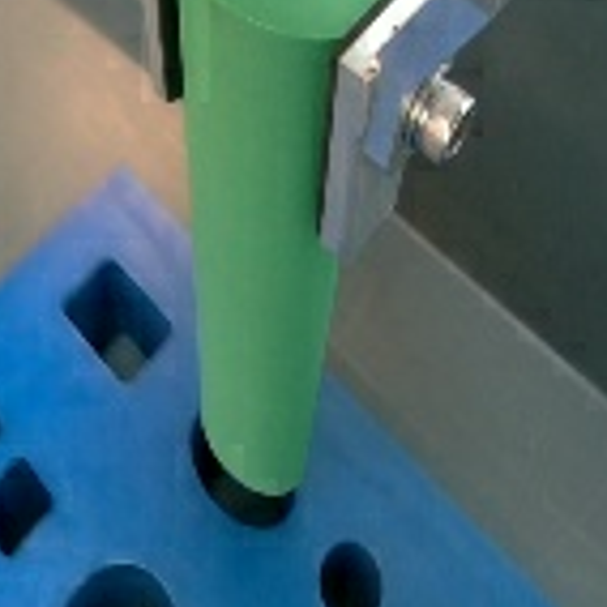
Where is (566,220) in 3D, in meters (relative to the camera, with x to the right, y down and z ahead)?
(0.119, -0.029, 0.318)

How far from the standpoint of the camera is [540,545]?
306mm

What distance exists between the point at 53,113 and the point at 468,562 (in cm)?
29.0

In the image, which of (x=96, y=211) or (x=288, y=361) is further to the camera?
(x=96, y=211)

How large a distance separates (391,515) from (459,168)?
147mm

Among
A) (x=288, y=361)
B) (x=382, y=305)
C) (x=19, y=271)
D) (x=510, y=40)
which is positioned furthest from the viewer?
(x=382, y=305)

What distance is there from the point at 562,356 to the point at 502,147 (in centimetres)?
8.5

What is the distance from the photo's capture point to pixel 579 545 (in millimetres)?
308

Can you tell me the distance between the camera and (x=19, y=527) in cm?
26.4

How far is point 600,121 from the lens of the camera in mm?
292

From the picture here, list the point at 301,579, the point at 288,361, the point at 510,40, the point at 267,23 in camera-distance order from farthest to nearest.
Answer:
1. the point at 510,40
2. the point at 301,579
3. the point at 288,361
4. the point at 267,23

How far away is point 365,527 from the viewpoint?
0.25m

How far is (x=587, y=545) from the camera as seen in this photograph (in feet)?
1.01

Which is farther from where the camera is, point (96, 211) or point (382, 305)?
point (382, 305)

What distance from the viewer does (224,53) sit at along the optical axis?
0.376ft

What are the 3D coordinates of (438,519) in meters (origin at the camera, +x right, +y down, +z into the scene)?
(0.049, 0.059, 0.252)

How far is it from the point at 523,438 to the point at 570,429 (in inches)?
0.92

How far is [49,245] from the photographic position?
28.6cm

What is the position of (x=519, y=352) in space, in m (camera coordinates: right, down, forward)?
(0.106, 0.018, 0.345)

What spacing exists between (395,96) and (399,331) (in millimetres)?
240

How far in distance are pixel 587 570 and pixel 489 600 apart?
8.4 centimetres

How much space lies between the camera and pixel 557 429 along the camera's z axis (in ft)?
1.08

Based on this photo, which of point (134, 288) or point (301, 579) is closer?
point (301, 579)
